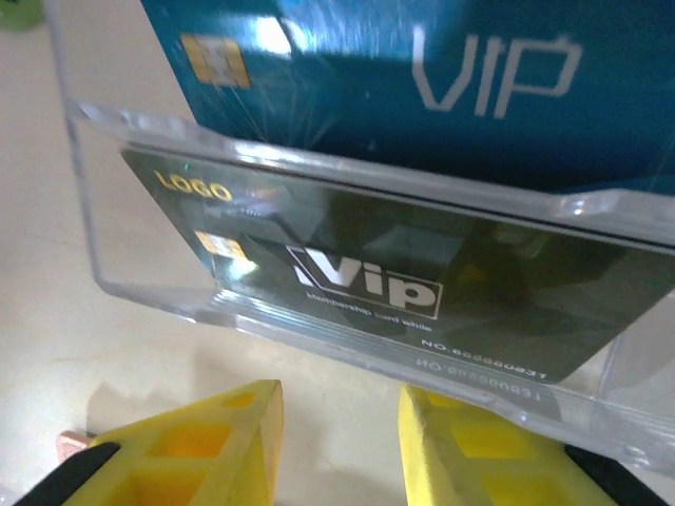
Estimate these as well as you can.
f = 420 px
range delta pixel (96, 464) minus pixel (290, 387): -6.5cm
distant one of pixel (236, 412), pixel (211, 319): Pixel (211, 319)
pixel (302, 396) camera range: 12.3cm
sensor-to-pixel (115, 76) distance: 12.2cm
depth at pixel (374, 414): 11.5cm
